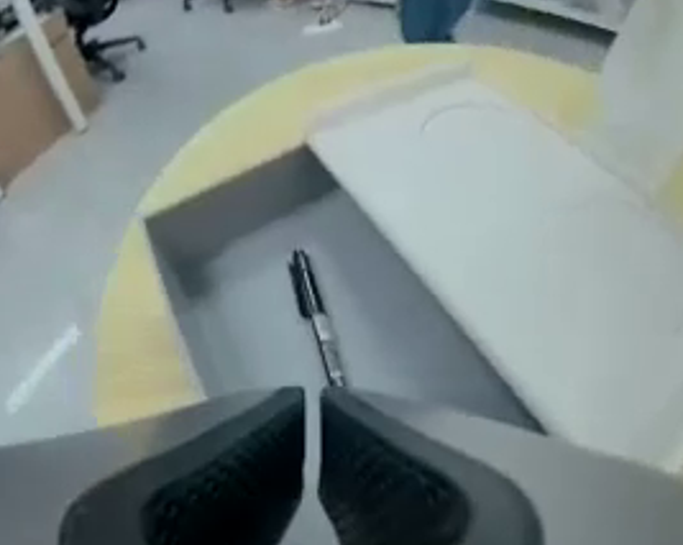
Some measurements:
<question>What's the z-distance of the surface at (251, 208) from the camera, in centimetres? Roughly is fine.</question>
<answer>24 cm</answer>
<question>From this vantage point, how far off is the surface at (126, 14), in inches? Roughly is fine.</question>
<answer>88 in</answer>
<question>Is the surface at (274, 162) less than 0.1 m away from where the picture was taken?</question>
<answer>no</answer>
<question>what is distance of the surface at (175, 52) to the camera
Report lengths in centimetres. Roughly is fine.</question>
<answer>184 cm</answer>
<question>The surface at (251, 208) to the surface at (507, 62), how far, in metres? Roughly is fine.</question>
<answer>0.35 m</answer>
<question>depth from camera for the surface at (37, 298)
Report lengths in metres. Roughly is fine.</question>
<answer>1.07 m</answer>
